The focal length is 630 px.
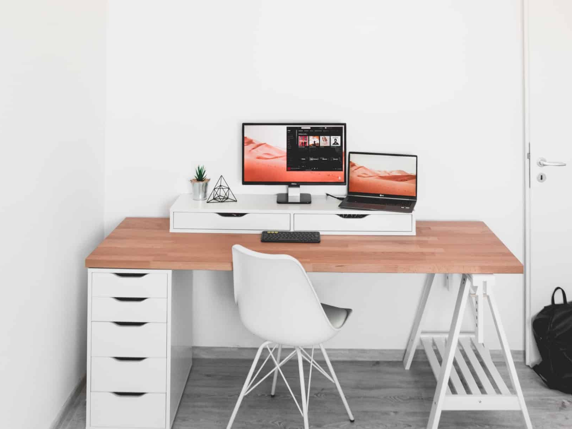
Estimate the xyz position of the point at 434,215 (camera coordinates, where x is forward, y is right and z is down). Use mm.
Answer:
(3200, 749, 4)

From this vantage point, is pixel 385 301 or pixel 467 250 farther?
pixel 385 301

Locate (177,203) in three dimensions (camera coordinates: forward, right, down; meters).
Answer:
(2.99, -0.51, -0.05)

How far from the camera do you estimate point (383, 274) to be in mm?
3250

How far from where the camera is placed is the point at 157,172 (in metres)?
3.21

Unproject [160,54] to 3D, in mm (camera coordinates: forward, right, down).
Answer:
(3117, -620, -786)

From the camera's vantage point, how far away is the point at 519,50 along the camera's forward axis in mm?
3067

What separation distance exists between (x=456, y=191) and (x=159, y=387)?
1.71 metres

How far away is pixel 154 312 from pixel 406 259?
1032mm

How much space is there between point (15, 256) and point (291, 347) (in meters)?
1.68

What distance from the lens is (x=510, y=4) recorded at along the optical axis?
3037 millimetres

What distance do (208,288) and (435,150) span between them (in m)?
1.35

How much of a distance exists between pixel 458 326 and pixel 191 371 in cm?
138

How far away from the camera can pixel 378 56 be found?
3095 millimetres

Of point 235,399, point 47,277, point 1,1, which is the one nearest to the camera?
point 1,1

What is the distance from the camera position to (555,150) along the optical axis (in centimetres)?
310

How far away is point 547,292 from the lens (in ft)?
10.6

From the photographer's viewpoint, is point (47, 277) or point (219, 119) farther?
point (219, 119)

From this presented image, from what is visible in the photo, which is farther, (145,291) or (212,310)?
(212,310)

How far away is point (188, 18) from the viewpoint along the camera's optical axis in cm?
309

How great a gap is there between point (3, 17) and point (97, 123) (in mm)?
1038

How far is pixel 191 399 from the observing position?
2895 millimetres

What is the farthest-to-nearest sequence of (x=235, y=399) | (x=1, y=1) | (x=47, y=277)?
(x=235, y=399) > (x=47, y=277) > (x=1, y=1)
